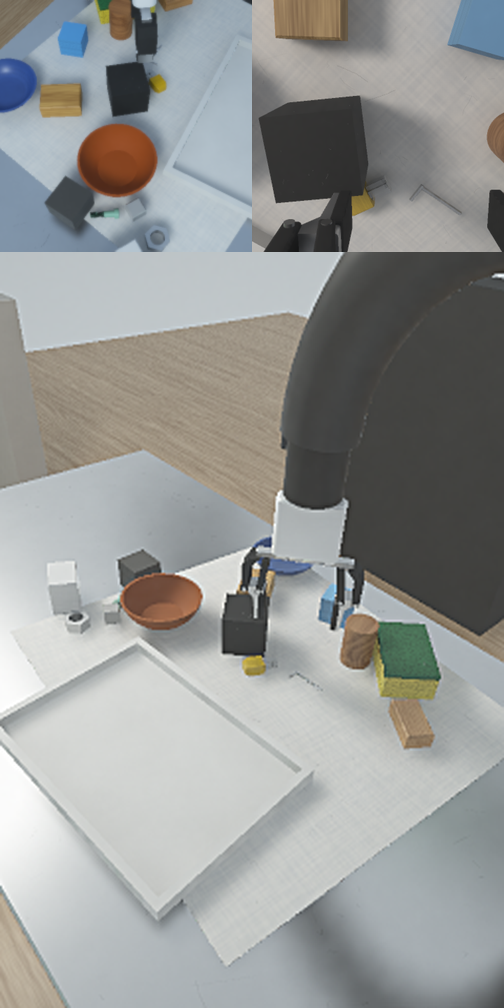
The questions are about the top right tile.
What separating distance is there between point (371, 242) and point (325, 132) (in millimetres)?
114

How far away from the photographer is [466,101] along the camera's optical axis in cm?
21.2

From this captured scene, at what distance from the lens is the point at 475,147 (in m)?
0.22

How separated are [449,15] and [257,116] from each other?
146 mm

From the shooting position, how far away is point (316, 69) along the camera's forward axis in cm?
21.0

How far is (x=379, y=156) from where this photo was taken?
0.22 meters

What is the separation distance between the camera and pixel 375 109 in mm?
215

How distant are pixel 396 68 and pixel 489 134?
78 millimetres

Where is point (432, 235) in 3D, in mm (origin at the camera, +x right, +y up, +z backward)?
(41, -84, -237)

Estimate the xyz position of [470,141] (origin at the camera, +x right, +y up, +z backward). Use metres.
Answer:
(0.065, -0.011, -0.218)

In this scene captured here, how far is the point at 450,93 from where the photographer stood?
0.691 feet

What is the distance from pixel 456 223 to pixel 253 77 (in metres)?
0.18

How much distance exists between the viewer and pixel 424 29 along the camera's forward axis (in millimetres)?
201

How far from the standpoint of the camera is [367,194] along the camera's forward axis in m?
0.22

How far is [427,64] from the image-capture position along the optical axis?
20.6 centimetres

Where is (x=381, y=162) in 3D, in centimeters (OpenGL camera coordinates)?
(0.3, -2.6, -22.4)
